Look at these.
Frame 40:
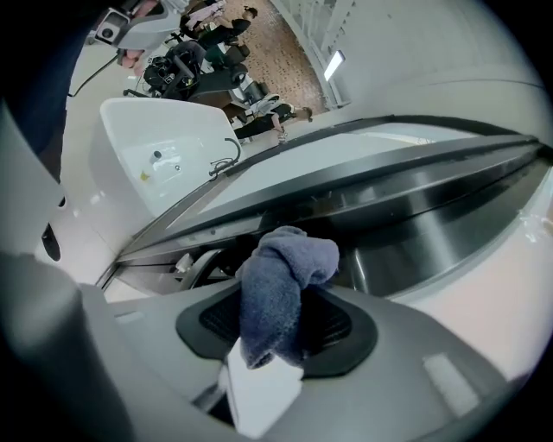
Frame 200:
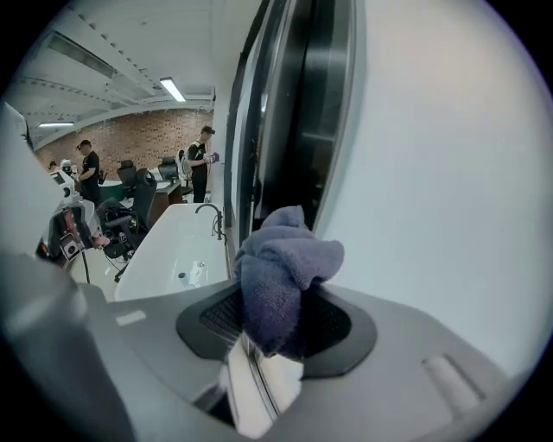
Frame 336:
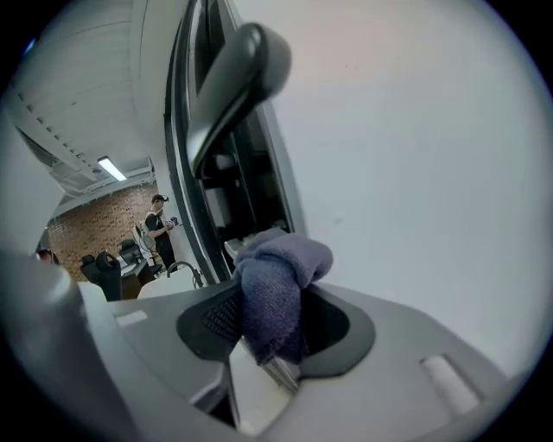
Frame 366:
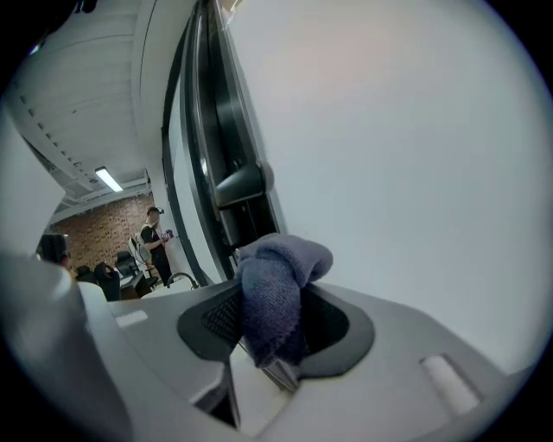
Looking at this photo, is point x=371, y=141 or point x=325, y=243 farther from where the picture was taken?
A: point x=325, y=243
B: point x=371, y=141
A
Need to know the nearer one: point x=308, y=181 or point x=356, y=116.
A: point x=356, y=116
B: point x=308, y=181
A
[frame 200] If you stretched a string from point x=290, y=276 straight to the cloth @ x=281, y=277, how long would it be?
0.6 cm
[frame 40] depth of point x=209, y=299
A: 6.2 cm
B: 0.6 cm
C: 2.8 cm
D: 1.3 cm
A
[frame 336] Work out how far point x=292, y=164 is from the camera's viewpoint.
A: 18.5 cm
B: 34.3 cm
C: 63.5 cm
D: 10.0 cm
D
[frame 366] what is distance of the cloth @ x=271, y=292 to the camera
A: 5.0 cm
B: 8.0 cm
B
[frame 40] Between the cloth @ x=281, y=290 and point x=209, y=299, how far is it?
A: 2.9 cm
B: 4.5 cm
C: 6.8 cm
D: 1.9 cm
B
